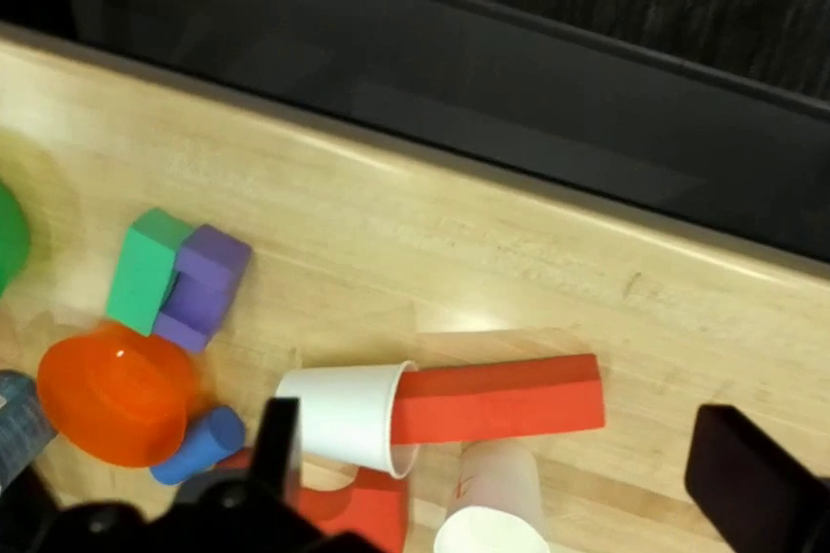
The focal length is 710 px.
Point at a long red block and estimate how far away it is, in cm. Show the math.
Pixel: (519, 399)
Opposite edges: (393, 410), (602, 390)
Apparent size = sqrt((602 - 393)^2 + (410 - 390)^2) = 210 px
Actual size: about 13.4 cm
Depth = focal length * actual size / apparent size = 710 * 13.4 / 210 = 45.3 cm
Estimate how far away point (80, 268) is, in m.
0.533
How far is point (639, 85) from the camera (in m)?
1.328
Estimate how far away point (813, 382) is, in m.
0.453
